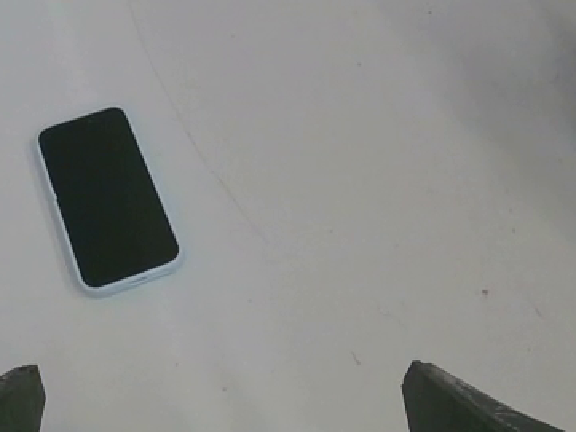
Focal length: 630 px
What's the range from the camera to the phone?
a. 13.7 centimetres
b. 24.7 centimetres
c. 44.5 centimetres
c. 44.5 centimetres

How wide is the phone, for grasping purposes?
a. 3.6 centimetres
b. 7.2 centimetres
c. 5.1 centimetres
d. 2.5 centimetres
b. 7.2 centimetres

